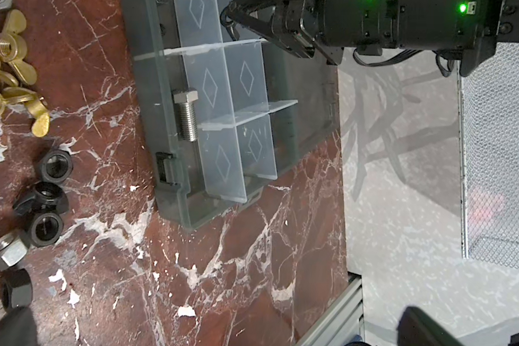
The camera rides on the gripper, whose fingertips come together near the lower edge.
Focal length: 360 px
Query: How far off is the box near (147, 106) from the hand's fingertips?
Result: About 9.6 inches.
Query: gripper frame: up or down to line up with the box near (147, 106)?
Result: Down.
